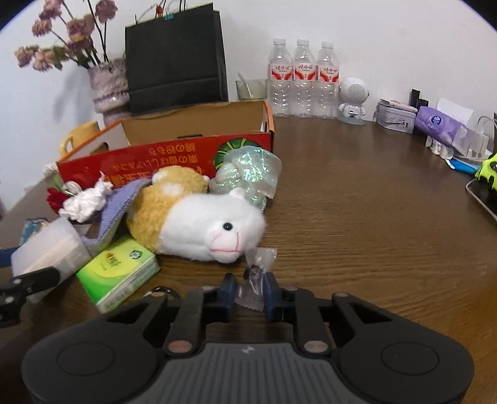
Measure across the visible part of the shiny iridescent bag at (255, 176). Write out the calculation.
Physical size ≈ 6.4 cm
Edge pixels: (220, 164), (277, 184)
Size in pixels = √((277 − 220)² + (184 − 164)²) = 60 px
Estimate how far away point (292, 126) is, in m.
0.512
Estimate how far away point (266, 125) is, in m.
0.347
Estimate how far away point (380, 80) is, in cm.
50.7
